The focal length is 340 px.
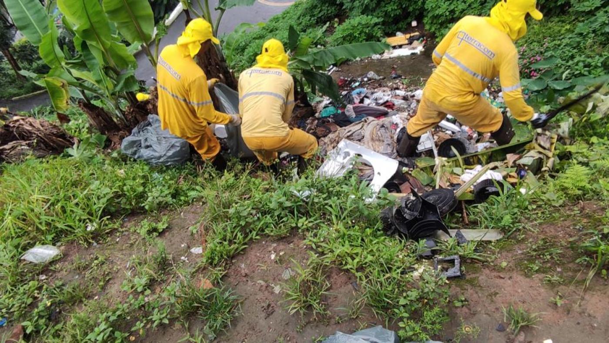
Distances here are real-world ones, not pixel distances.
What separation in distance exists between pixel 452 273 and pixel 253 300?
129 centimetres

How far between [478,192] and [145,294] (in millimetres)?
2661

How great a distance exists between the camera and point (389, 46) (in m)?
4.75

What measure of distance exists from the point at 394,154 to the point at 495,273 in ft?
6.86

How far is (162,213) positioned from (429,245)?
2286 millimetres

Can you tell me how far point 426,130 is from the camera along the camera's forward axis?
364 cm

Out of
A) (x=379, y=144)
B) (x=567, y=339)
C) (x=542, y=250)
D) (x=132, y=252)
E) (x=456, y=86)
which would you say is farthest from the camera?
(x=379, y=144)

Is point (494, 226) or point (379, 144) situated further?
point (379, 144)

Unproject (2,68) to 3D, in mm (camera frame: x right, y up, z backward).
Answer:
(-10290, 3519, -11531)

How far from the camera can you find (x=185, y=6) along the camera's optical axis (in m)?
3.94

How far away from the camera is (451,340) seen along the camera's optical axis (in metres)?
1.84

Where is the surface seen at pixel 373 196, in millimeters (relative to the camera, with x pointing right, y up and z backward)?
(519, -189, -2564)

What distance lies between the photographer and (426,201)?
8.18 ft

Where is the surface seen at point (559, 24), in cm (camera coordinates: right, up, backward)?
(378, 218, -502)

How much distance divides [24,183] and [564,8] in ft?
24.2

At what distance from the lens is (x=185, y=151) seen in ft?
12.6

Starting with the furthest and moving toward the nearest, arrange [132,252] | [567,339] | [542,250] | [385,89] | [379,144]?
[385,89]
[379,144]
[132,252]
[542,250]
[567,339]

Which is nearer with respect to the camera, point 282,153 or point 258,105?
point 258,105

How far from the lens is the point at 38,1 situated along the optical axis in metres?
4.14

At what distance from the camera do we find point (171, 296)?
2109 millimetres

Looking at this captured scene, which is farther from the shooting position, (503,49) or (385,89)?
(385,89)

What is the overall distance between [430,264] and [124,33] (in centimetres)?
401

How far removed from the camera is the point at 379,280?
2.05 meters
